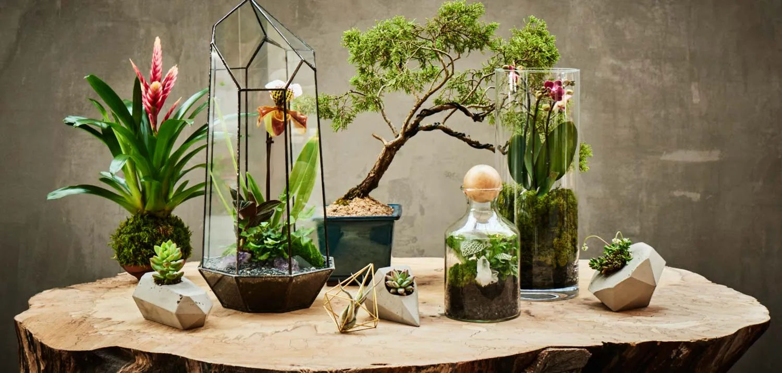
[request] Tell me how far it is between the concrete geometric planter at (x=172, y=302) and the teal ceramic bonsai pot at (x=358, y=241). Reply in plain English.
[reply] Around 0.45 m, point to point.
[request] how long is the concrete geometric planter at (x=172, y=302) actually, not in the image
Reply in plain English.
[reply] Maybe 0.12 m.
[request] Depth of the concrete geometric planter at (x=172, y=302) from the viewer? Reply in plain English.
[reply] Around 1.65 m.
